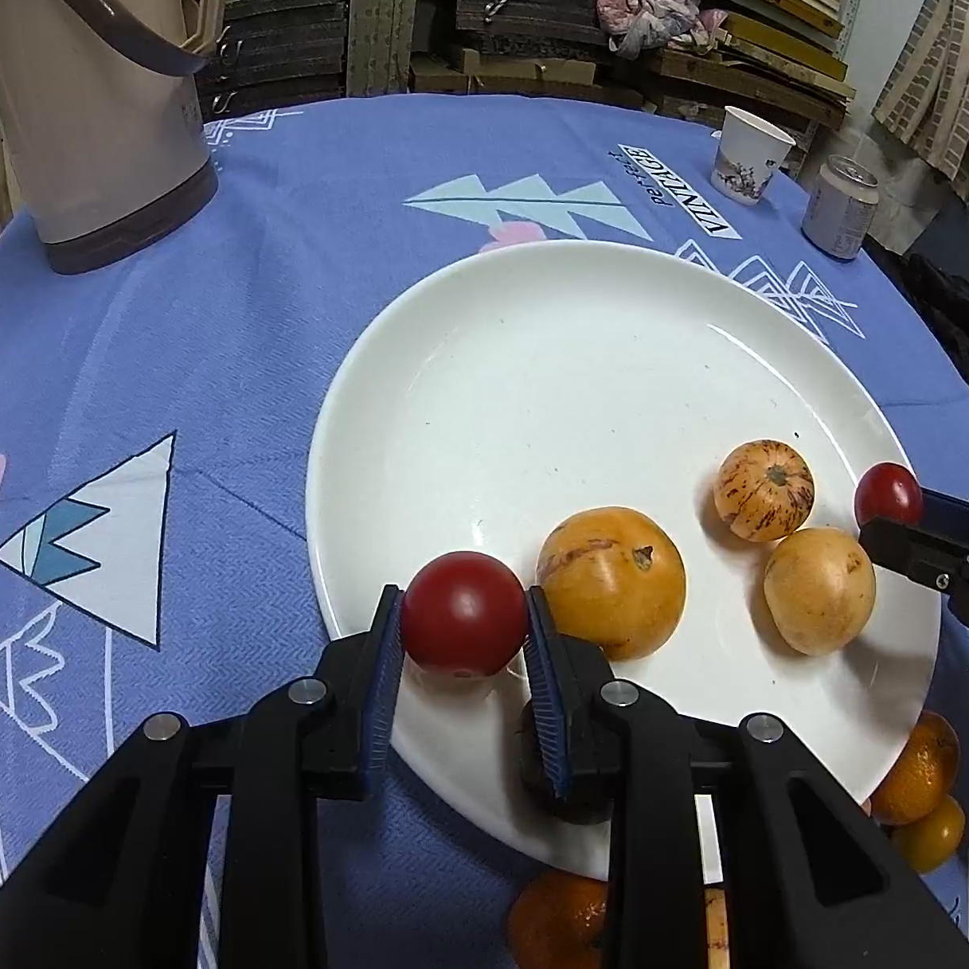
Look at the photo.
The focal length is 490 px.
Prompt: An instruction says 'move ___ from the red tomato at column 464, row 622 to reach the cup' in the camera's view. Which word would make it wrong, left or right?
Response: left

Prompt: Suppose the cup is dragged straight away from the red tomato at column 464, row 622. Which way does it move in the camera's view, left or right?
Response: right

